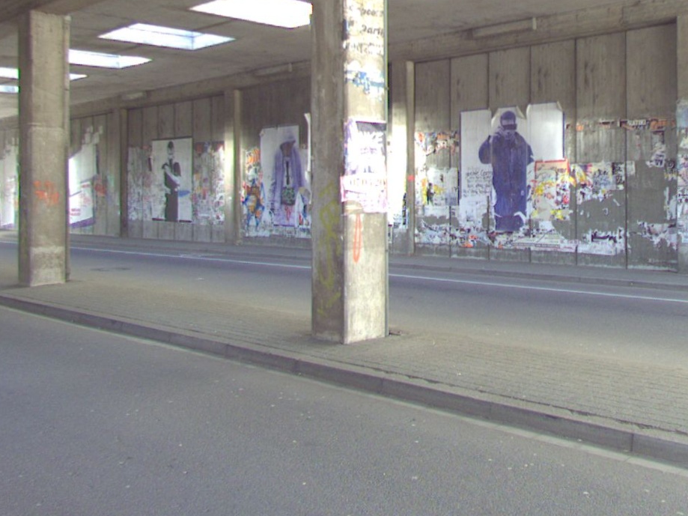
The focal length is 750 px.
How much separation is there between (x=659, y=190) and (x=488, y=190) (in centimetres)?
392

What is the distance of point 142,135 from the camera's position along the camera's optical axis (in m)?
27.0

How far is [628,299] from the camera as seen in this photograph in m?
10.3

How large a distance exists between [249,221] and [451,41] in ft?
29.6

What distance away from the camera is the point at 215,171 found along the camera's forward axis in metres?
23.7

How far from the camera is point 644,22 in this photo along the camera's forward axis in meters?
12.6

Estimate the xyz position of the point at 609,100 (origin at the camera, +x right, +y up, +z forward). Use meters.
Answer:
(5.03, 2.88, 13.52)

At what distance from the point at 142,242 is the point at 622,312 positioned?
20972mm

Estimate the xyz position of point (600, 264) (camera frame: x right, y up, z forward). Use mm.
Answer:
(4938, -145, 13952)

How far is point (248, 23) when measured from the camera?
49.4ft

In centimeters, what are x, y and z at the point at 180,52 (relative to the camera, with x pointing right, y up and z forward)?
(-389, 484, 1841)

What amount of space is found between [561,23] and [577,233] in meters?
4.03

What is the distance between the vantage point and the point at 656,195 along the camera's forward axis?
12960 millimetres

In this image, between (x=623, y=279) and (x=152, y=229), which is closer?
(x=623, y=279)

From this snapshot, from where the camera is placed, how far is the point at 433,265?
15.9 meters

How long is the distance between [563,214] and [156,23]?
352 inches

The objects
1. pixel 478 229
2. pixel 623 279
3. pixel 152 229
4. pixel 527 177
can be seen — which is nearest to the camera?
pixel 623 279

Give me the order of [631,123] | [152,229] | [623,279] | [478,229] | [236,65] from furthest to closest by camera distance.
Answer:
[152,229]
[236,65]
[478,229]
[631,123]
[623,279]

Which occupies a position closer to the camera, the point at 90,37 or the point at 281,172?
the point at 90,37

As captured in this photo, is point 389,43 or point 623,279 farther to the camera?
point 623,279

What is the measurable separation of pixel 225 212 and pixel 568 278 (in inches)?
491

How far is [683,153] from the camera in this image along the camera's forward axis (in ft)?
40.2

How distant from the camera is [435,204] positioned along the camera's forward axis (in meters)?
17.0
